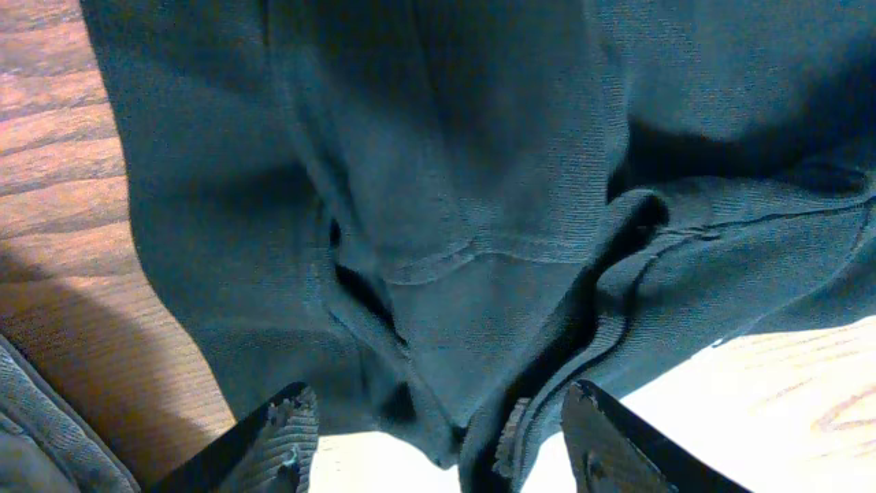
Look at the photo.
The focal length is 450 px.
Prompt: Robot, is the cloth at (56, 458) under 8 centimetres from your finger tips? Reply YES or NO.
Response: NO

